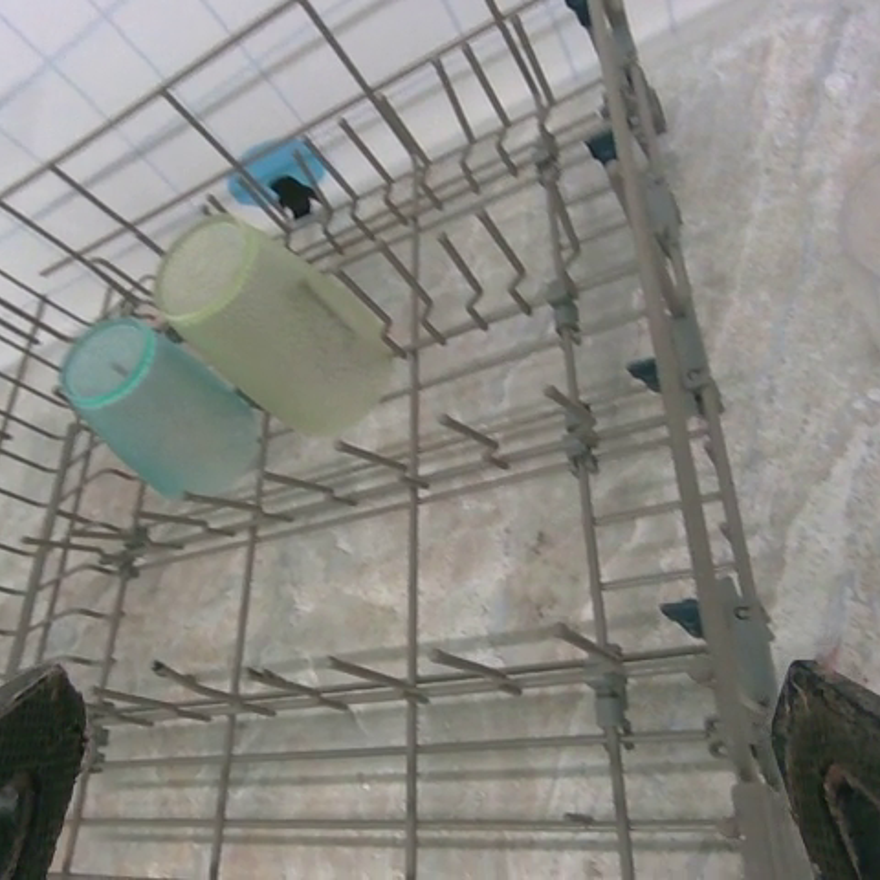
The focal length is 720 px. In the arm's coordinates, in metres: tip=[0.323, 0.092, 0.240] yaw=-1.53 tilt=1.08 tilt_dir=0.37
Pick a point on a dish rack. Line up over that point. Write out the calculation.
Dish rack: pixel (393, 659)
Spot straight below the gripper: (745, 803)
Gap right in the image ≈ -0.156 m
Gap up in the image ≈ 0.072 m
Image right, in the arm's axes = (cos(yaw), sin(yaw)) = (cos(-1.53), sin(-1.53)) = (0.041, -0.999)
Image up, in the arm's axes = (-sin(yaw), cos(yaw)) = (0.999, 0.041)
Move = gap right * image right + gap up * image up = -0.156 * (0.041, -0.999) + 0.072 * (0.999, 0.041) = (0.066, 0.159) m
New position = tip + move = (0.323, 0.092) + (0.066, 0.159) = (0.389, 0.251) m
Distance to move = sqrt(0.066^2 + 0.159^2) = 0.172 m
Lined up to begin with (within 0.02 m)? 0.172 >= 0.02, so no
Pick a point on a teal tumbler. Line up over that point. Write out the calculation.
Teal tumbler: pixel (180, 429)
Spot straight below the gripper: (745, 803)
Gap right in the image ≈ -0.227 m
Gap up in the image ≈ 0.181 m
Image right, in the arm's axes = (cos(yaw), sin(yaw)) = (cos(-1.53), sin(-1.53)) = (0.041, -0.999)
Image up, in the arm's axes = (-sin(yaw), cos(yaw)) = (0.999, 0.041)
Move = gap right * image right + gap up * image up = -0.227 * (0.041, -0.999) + 0.181 * (0.999, 0.041) = (0.172, 0.234) m
New position = tip + move = (0.323, 0.092) + (0.172, 0.234) = (0.495, 0.326) m
Distance to move = sqrt(0.172^2 + 0.234^2) = 0.290 m
Lined up to begin with (within 0.02 m)? 0.290 >= 0.02, so no
